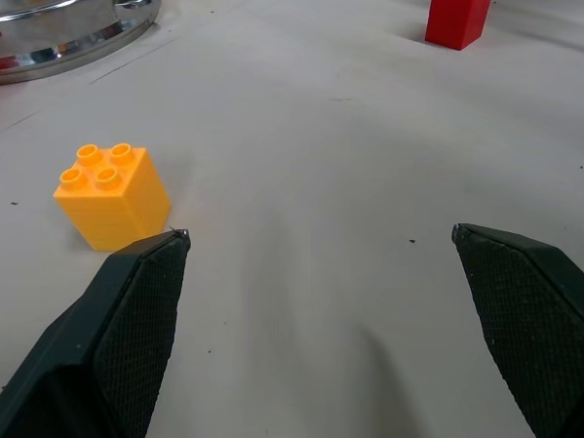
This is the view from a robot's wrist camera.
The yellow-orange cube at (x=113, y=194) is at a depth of 15 cm.
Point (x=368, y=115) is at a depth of 24 cm.
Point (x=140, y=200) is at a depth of 17 cm.
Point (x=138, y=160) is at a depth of 16 cm.
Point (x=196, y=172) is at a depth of 22 cm.
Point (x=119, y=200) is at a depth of 15 cm.
